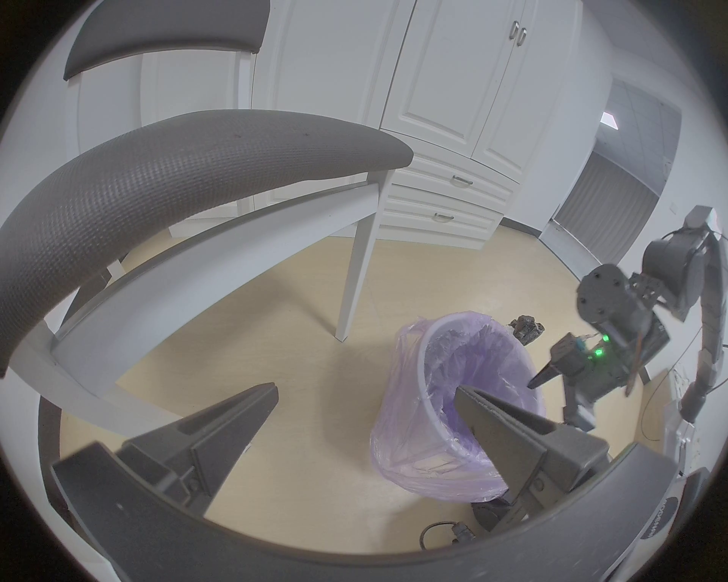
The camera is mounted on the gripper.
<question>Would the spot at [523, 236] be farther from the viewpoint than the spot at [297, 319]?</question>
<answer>Yes</answer>
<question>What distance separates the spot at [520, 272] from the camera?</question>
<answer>Around 105.1 centimeters</answer>
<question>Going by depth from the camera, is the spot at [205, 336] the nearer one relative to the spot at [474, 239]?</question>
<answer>Yes</answer>
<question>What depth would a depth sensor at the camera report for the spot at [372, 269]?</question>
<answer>Around 73.6 centimeters</answer>
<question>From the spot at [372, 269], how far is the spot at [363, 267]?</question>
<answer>Around 41.1 centimeters</answer>
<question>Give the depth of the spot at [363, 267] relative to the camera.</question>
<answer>Around 32.9 centimeters</answer>
